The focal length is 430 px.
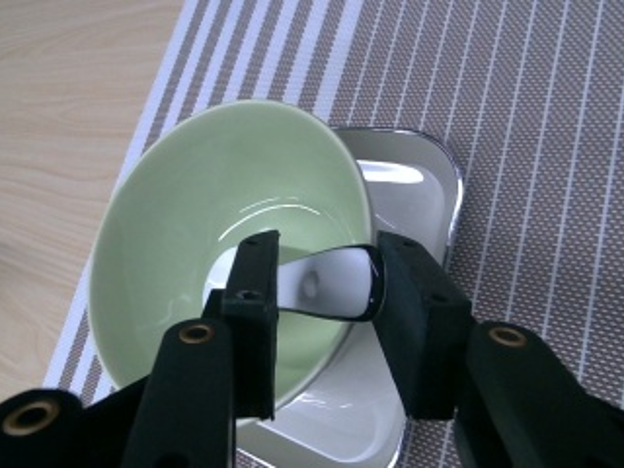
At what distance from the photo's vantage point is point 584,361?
15.8 centimetres

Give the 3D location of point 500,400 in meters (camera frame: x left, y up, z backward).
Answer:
(-0.025, -0.023, -0.059)

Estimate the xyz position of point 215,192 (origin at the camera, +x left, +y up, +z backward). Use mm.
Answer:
(45, 20, -195)

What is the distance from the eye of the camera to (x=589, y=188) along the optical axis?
0.570ft

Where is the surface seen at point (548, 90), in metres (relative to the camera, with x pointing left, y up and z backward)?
(-0.103, 0.063, -0.191)

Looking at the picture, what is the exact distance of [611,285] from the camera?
0.529ft

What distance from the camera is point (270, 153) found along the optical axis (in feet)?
0.593

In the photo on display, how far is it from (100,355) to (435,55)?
0.682 ft

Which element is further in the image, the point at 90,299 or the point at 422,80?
the point at 422,80

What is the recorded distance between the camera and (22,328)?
0.938ft

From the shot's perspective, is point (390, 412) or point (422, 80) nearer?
point (390, 412)

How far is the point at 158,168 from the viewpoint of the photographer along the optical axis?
0.183m

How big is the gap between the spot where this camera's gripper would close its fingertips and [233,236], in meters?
0.101

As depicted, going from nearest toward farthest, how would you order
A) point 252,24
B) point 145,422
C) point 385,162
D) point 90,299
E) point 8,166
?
point 145,422, point 90,299, point 385,162, point 252,24, point 8,166

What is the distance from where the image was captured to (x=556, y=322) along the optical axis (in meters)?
0.164

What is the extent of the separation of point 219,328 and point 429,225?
0.449ft

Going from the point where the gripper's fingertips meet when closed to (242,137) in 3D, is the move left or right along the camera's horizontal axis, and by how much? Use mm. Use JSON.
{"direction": "left", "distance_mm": 31}

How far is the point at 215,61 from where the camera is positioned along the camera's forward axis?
0.284 meters

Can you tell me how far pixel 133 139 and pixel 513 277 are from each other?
0.255 metres

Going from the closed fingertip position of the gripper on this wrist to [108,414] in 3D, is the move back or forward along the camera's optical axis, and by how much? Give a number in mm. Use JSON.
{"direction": "back", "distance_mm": 50}

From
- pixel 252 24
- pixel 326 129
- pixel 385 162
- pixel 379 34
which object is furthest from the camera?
pixel 252 24

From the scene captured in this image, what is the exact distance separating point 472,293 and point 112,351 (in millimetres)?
147

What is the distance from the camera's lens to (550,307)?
167mm

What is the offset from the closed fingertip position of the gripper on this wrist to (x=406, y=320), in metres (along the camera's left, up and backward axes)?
(-0.017, -0.010, 0.029)

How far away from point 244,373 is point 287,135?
11.3 cm

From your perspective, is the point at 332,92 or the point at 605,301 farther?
the point at 332,92

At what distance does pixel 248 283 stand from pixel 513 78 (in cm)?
17.7
